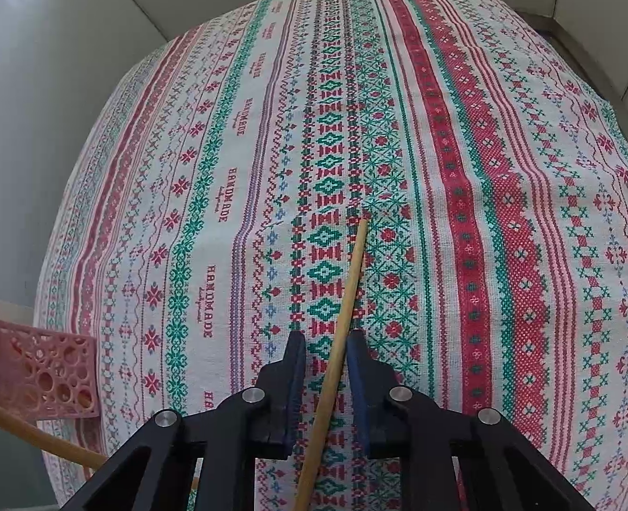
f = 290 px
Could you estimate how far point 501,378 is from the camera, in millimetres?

approximately 100 mm

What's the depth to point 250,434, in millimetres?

approximately 64 mm

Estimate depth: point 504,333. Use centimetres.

approximately 10.6 cm

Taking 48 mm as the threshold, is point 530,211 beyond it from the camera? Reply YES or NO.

YES

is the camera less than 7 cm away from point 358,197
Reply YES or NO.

NO

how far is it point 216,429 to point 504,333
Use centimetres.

approximately 11.9 cm

